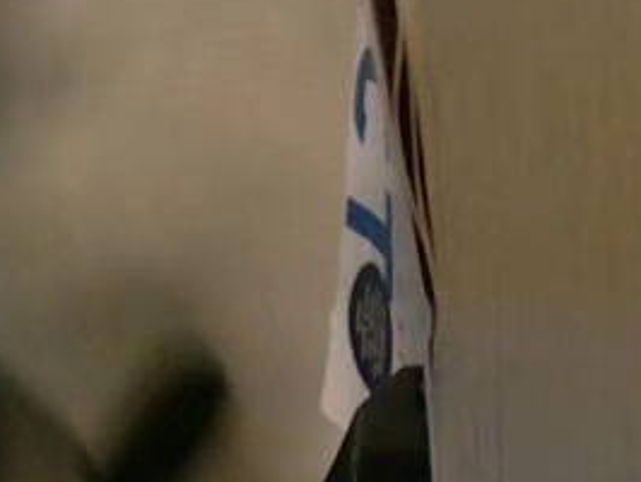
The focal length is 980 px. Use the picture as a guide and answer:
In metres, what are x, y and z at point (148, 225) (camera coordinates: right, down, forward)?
(-0.143, -0.013, 0.831)

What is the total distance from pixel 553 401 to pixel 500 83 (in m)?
0.02

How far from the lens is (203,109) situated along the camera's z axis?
85.4 cm

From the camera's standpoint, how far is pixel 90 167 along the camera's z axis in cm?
86.7

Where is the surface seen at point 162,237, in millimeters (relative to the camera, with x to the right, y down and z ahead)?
(-130, -3, 825)

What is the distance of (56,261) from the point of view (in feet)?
2.73

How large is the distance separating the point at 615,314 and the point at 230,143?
2.610 feet

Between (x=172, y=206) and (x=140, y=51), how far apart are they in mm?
145

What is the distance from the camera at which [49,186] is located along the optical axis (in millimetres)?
872

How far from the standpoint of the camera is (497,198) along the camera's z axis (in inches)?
2.32

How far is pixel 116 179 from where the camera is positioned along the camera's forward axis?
2.805ft

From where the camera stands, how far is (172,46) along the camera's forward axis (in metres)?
0.87

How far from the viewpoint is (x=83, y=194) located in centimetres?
86.1

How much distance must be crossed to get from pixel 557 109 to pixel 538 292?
0.44 inches

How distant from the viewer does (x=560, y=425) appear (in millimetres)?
59

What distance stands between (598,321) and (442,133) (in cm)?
1.5

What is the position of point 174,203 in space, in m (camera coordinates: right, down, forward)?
(-0.122, -0.031, 0.836)
